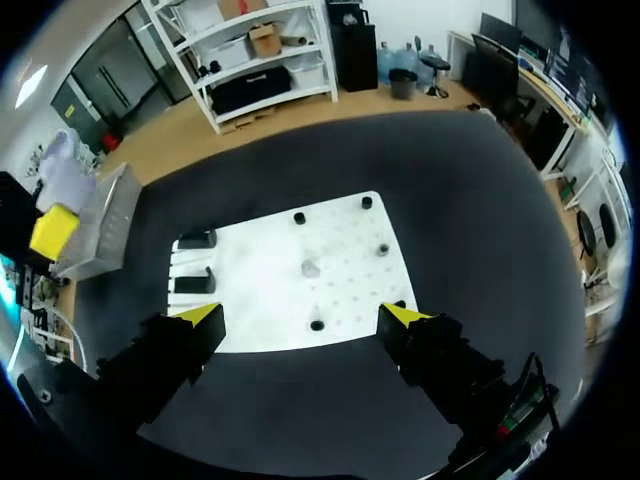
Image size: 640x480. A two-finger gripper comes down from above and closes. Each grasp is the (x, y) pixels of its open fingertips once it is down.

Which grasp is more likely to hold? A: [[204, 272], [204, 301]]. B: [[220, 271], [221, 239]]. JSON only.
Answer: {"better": "A", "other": "finger_hits_object"}

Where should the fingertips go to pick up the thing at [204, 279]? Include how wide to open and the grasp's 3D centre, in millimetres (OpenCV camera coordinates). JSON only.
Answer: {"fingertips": [[201, 303], [202, 270]], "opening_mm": 42, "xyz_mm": [-129, 66, 230]}

